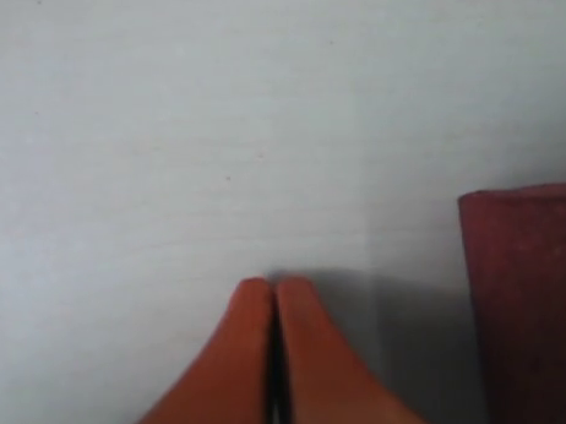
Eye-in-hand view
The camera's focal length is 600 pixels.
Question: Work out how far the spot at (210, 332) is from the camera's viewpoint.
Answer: The spot at (210, 332) sits about 13.0 cm away.

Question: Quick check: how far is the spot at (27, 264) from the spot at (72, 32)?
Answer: About 5.1 cm.

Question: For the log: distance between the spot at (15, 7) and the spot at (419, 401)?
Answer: Roughly 12.1 cm.

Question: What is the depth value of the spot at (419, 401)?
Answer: The camera is 13.3 cm from the spot at (419, 401).

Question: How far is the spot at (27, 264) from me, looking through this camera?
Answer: Looks like 12.7 cm.

